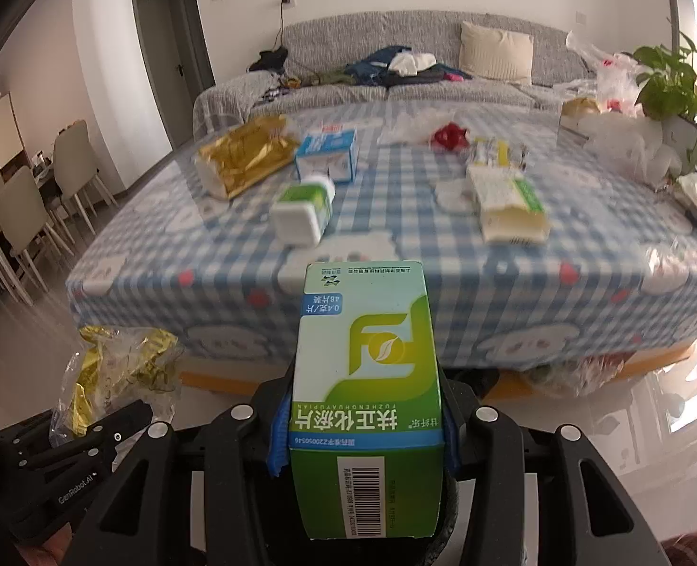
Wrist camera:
camera-to-surface at (147, 172) minus camera-to-surface at (223, 291)?

80.5 inches

Say the depth of the surface at (276, 79).

54.0 inches

Which is nearer to the camera, would you say: the surface at (247, 297) or the surface at (215, 234)?

The surface at (247, 297)

